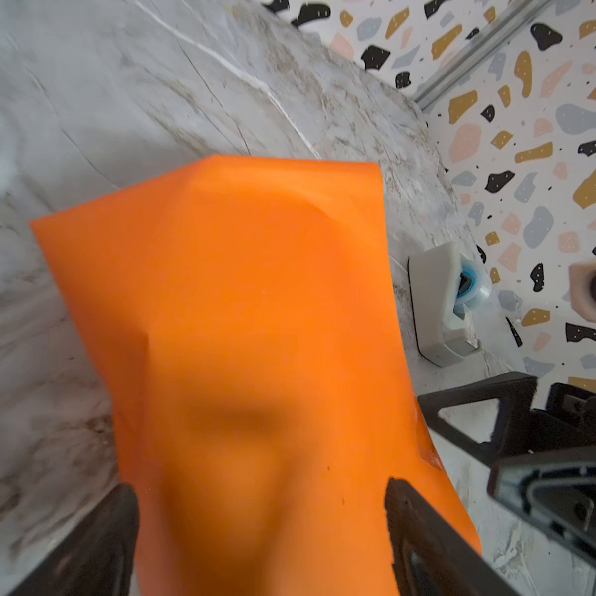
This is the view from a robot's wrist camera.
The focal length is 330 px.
what's the side-to-side gap from the fingers to the blue roll
Reply in plain English.
The off-center distance of the blue roll from the gripper centerline is 20.8 cm right.
I'm the arm. In my wrist camera, how far is the paper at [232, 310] above or below where I'm pointing? Reply in plain English.
In the gripper's frame, the paper sits relative to its pointing line, up or down, at 3.4 cm up.
I need to line up with the paper. How far sideways? Reply in plain English.
The horizontal offset in the image from the tool tip to the paper is 1.2 cm left.
